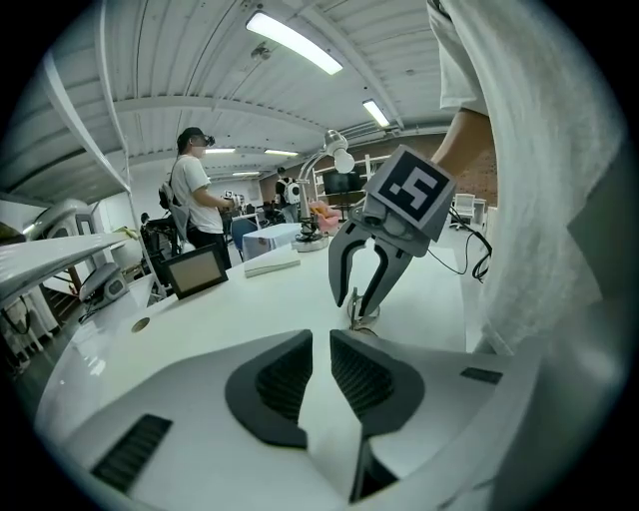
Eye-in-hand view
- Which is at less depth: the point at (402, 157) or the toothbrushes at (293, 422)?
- not found
- how far away is the point at (337, 239) from the camera in this shot
No need to be exact. Say it as you would aloud.
- one hundred ninety-four millimetres
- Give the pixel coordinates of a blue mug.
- no blue mug in this image
- Ranking the point at (405, 324) and the point at (222, 144) by distance from the camera, which comes out farther?
- the point at (222, 144)
